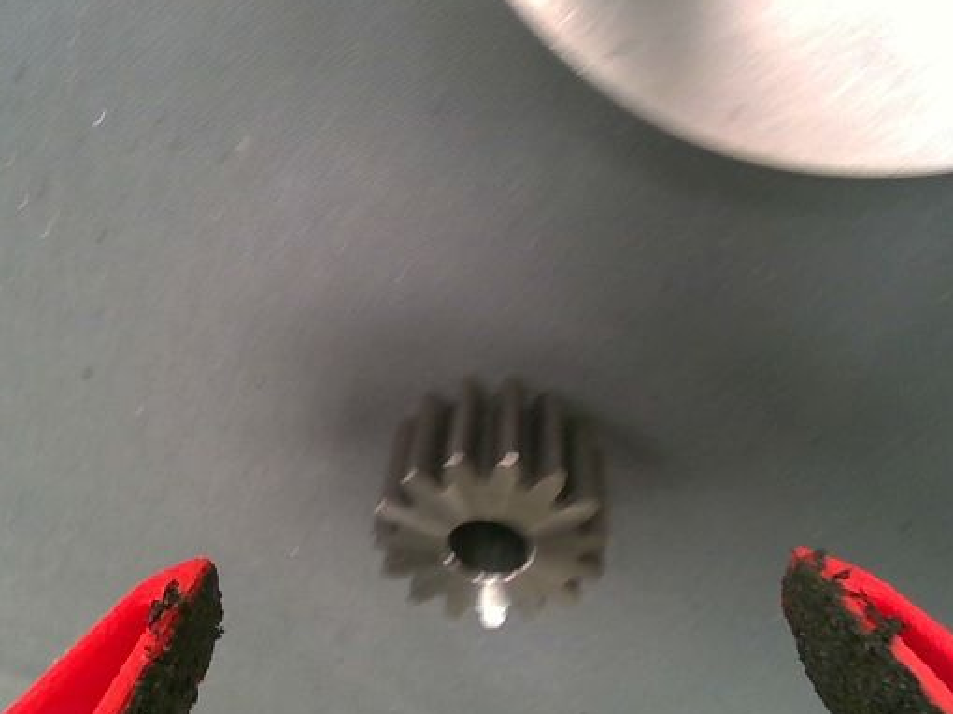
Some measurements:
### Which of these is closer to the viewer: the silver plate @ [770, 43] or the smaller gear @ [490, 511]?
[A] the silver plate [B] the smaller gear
A

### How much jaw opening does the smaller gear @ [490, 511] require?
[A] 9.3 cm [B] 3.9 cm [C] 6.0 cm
B

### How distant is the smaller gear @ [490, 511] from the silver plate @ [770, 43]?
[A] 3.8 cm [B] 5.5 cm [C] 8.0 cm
C

